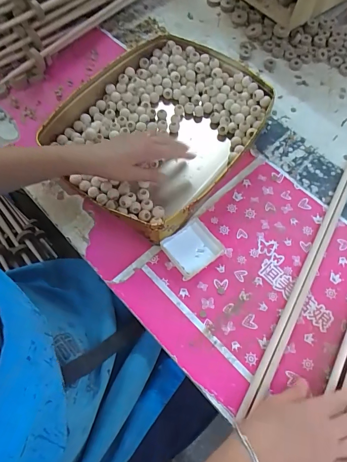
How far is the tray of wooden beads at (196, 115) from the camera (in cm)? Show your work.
Edges: (218, 52), (91, 203)
Physical size ≈ 34.7 cm
Apparent size = sqrt((218 - 91)^2 + (203 - 52)^2) = 197 px
Focal length ≈ 330 px
Distance = focal length * physical size / apparent size = 330 * 34.7 / 197 = 58.1 cm
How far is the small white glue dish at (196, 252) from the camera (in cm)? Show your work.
Edges: (172, 264), (212, 234)
Physical size ≈ 7.8 cm
Apparent size = sqrt((212 - 172)^2 + (264 - 234)^2) = 50 px
Distance = focal length * physical size / apparent size = 330 * 7.8 / 50 = 51.5 cm
